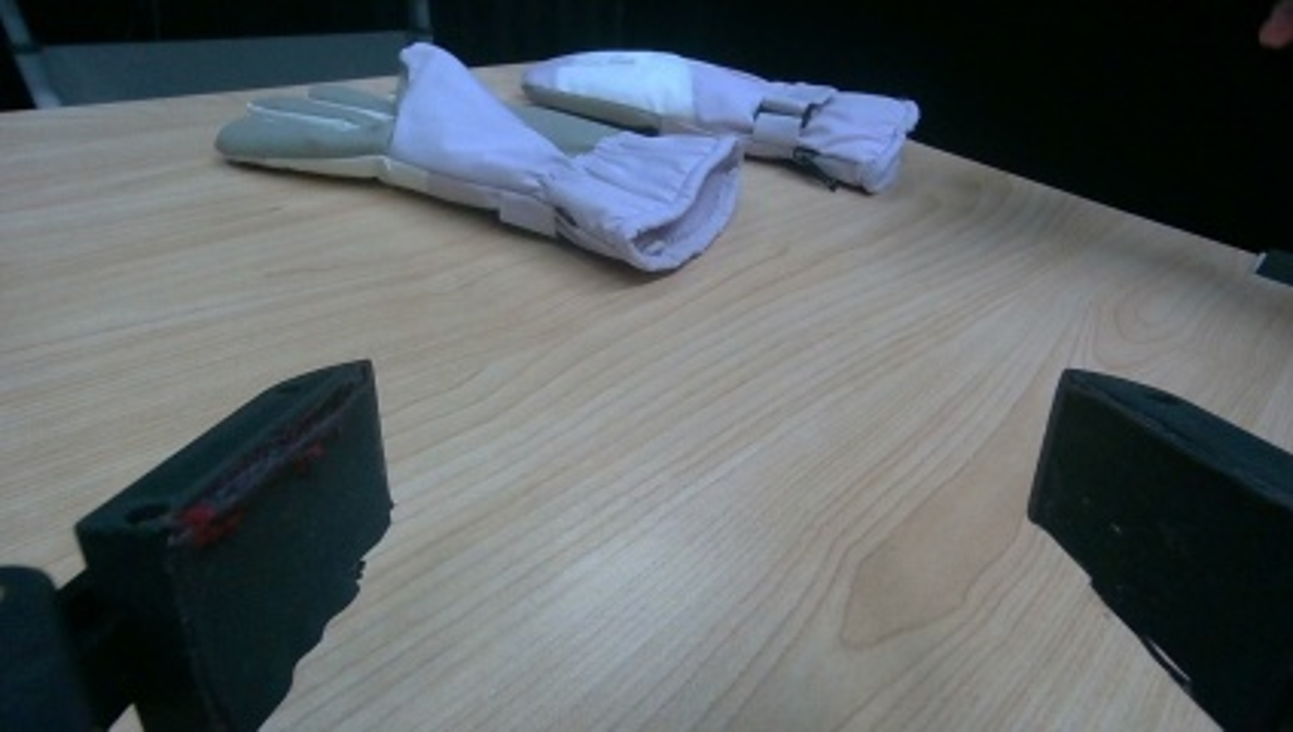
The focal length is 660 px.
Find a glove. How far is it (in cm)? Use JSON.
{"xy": [834, 129], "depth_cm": 36.8}
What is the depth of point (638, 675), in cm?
13.4
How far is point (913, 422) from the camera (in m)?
0.209
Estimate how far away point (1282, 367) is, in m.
0.258
